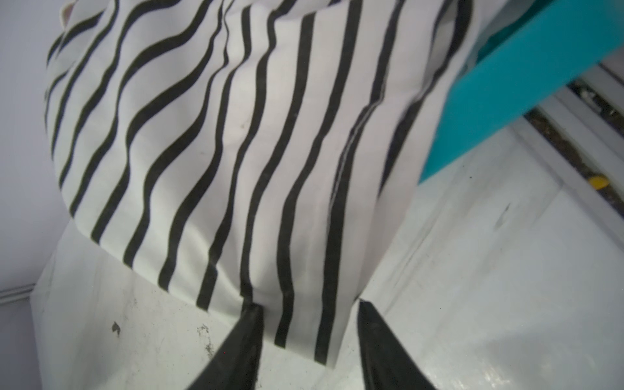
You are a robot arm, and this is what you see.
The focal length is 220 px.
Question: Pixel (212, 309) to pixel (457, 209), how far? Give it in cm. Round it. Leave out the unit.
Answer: 15

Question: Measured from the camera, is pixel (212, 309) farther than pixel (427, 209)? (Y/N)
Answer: N

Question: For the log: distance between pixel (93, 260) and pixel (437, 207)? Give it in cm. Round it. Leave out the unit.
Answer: 60

